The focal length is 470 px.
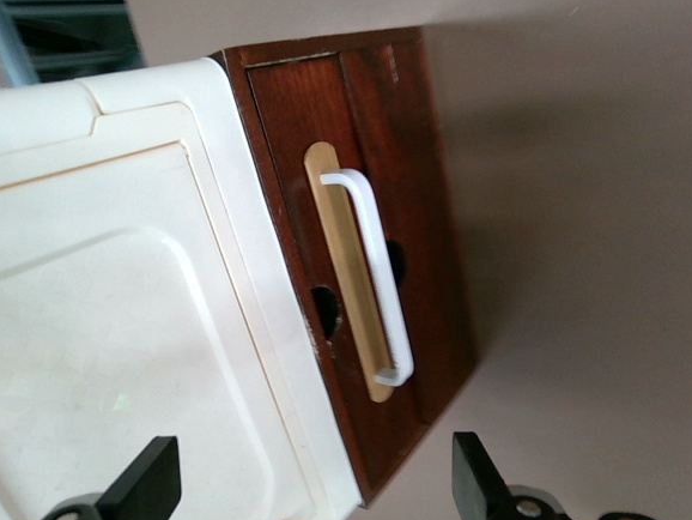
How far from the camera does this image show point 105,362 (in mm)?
221

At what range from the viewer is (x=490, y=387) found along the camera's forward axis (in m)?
0.52

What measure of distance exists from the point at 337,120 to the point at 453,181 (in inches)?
6.21

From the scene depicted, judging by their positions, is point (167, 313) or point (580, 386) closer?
point (167, 313)

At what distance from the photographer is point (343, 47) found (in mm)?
321

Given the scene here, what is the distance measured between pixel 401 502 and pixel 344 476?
0.46 meters

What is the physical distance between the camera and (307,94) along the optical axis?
30.1cm

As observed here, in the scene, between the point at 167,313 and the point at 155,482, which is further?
the point at 167,313

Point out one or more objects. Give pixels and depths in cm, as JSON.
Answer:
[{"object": "white cabinet", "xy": [104, 324], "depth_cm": 22.0}, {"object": "white bar handle", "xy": [382, 276], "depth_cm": 32.0}]

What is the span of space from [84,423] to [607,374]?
417mm

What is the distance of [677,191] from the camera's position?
0.33m

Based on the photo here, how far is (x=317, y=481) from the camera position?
332 mm

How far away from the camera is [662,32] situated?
11.77 inches

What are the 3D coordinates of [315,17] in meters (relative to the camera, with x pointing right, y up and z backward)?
(-0.030, 0.239, -0.461)

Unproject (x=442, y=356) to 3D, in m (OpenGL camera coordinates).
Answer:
(0.092, -0.092, -0.441)

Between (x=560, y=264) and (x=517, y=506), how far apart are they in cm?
34.1

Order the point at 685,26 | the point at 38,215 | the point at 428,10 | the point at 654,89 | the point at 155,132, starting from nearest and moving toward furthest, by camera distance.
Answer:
the point at 38,215 < the point at 155,132 < the point at 685,26 < the point at 654,89 < the point at 428,10

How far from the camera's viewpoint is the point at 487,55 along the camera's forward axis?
1.221ft
